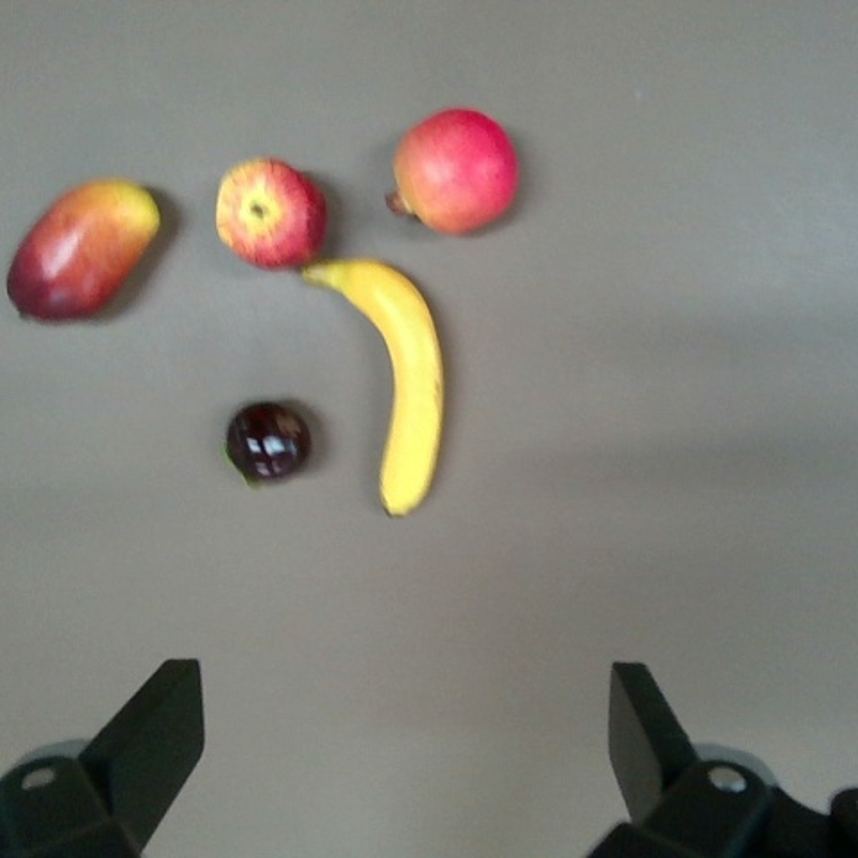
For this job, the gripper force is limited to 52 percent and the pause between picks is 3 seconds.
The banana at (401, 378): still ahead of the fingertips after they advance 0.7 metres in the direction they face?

No

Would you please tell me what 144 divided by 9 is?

It's 16.

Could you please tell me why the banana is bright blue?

It's actually yellow, not blue.

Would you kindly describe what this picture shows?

Several pieces of fruit, including a banana, lie on a plain grey surface in front of two black gripper fingers.

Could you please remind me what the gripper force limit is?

52 percent.

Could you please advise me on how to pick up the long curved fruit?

Please grip it gently around the middle so that it doesn't bruise.

